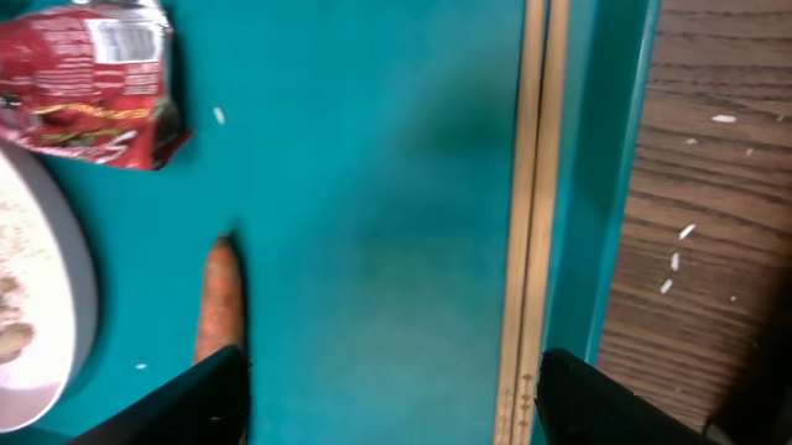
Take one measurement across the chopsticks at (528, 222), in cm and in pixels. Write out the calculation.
True size ~ 1.4 cm
Opposite edges: (511, 221), (552, 224)
Apparent size = sqrt((552 - 511)**2 + (224 - 221)**2) = 41 px
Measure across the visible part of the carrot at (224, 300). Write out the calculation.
True size ~ 1.7 cm
Opposite edges: (202, 298), (242, 303)
Apparent size = sqrt((242 - 202)**2 + (303 - 298)**2) = 40 px
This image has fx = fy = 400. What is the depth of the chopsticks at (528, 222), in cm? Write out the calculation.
Depth = focal length * true size / apparent size = 400 * 1.4 / 41 = 13.7 cm
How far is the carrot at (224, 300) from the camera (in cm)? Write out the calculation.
Depth = focal length * true size / apparent size = 400 * 1.7 / 40 = 17.0 cm
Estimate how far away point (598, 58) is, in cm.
13.1
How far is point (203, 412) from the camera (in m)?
0.074
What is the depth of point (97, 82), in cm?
16.7
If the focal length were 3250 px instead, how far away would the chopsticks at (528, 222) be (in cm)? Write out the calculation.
Depth = focal length * true size / apparent size = 3250 * 1.4 / 41 = 111.0 cm
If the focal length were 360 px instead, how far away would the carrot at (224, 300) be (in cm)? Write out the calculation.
Depth = focal length * true size / apparent size = 360 * 1.7 / 40 = 15.3 cm
